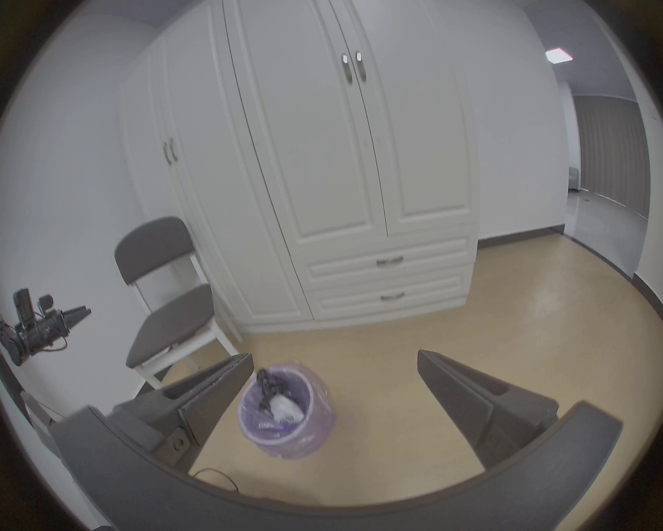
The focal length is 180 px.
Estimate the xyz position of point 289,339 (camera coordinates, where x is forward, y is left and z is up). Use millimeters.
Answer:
(922, 228, -400)

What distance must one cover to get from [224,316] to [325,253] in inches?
26.28

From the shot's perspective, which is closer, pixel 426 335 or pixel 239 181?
pixel 239 181

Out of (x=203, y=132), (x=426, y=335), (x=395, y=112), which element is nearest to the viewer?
(x=395, y=112)

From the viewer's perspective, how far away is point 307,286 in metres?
0.80

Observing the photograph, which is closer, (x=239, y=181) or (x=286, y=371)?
(x=286, y=371)

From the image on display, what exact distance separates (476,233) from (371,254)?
0.46m

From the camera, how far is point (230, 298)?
2.920 feet

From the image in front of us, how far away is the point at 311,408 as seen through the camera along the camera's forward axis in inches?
14.62

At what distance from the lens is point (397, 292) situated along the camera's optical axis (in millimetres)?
775

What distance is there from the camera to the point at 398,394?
543 mm

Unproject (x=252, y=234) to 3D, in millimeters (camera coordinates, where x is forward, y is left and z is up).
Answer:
(701, 325, 130)

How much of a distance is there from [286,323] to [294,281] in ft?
0.98

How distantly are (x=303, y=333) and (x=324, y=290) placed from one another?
318 mm

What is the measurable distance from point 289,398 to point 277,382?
0.06 m

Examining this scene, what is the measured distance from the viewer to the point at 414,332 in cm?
76.4

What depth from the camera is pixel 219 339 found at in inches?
21.23

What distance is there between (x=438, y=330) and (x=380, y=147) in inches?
31.34

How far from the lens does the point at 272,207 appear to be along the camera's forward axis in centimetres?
64.1

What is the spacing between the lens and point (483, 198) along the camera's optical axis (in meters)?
1.00

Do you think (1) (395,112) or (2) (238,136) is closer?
(1) (395,112)

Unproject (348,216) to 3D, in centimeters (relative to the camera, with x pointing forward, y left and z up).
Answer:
(63.9, -6.4, 18.0)

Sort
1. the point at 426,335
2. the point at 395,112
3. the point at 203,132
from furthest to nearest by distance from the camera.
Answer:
the point at 426,335 → the point at 203,132 → the point at 395,112
